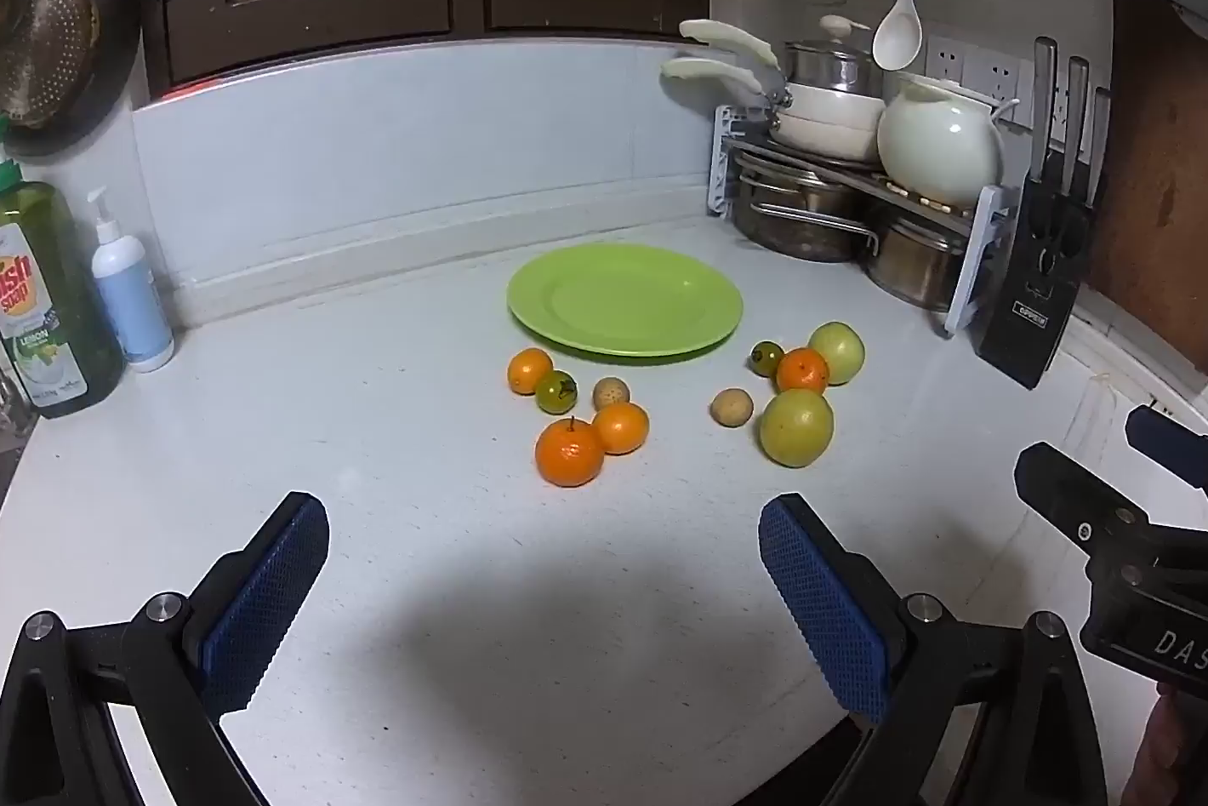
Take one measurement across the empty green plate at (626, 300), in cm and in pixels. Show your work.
Actual span ~ 21.8 cm
Opposite edges: (506, 292), (742, 310)
Span in the image = sqrt((742 - 506)**2 + (310 - 292)**2) = 237 px
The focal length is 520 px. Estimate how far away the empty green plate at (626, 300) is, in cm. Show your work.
Distance = focal length * actual span / span in the image = 520 * 21.8 / 237 = 47.8 cm
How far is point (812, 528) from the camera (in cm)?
8.2
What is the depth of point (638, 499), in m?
0.296
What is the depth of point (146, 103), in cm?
39.1
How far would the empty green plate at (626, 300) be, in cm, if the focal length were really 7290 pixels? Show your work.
Distance = focal length * actual span / span in the image = 7290 * 21.8 / 237 = 670.6 cm
